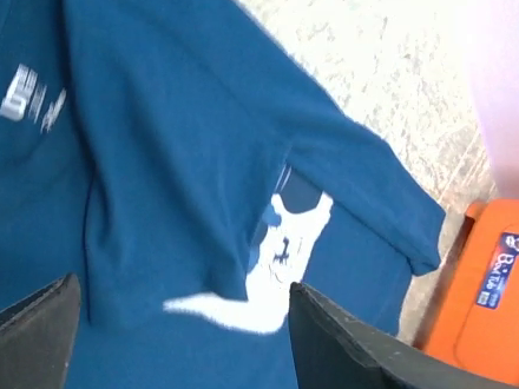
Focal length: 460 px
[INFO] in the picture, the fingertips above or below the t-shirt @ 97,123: below
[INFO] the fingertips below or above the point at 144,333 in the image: above
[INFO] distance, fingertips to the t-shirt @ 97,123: 0.14 m
